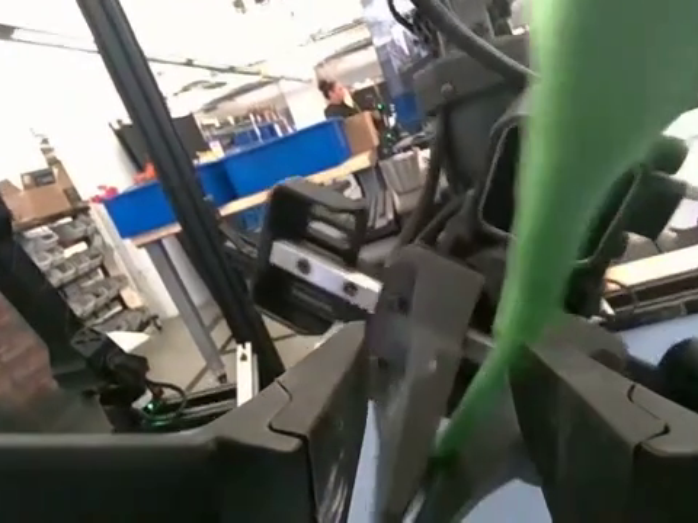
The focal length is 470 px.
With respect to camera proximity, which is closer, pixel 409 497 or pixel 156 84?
pixel 409 497

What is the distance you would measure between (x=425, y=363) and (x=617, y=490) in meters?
0.066

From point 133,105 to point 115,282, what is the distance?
365.4 cm

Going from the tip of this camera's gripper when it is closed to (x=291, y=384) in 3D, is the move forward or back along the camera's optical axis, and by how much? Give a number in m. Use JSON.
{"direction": "back", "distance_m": 0.034}

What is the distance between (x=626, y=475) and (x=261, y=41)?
4.694 metres

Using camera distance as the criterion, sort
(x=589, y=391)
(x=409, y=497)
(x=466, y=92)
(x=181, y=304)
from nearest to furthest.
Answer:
1. (x=589, y=391)
2. (x=409, y=497)
3. (x=466, y=92)
4. (x=181, y=304)

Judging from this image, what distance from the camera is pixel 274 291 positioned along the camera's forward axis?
0.200m

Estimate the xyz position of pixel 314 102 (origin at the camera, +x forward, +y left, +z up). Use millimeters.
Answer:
(4455, 308, 1491)

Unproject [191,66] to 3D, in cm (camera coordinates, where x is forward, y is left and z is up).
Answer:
(430.0, 138.3, 173.1)

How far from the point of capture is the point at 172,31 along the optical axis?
418.0 cm

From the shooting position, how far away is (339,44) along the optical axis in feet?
14.049

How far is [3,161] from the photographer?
3.866m

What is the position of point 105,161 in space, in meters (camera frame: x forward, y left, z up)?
(3.928, 1.925, 0.793)

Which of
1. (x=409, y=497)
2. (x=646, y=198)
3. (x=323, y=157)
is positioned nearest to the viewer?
(x=409, y=497)

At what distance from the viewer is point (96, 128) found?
12.797ft

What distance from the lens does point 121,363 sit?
693mm

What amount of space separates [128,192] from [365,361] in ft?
8.024

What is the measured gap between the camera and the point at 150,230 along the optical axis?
92.55 inches

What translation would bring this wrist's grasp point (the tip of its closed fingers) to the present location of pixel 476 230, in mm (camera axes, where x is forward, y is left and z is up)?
(64, -26, 31)

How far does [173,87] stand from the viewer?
14.296ft

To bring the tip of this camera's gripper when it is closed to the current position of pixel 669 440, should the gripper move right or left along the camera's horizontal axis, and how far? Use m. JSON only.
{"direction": "right", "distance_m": 0.018}

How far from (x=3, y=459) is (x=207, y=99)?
15.619 ft

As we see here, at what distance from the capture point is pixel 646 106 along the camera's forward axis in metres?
0.073

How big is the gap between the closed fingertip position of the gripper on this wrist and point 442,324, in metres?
0.032

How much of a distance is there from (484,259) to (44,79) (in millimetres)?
4496

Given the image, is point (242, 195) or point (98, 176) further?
point (98, 176)

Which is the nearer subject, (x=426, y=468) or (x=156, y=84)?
(x=426, y=468)
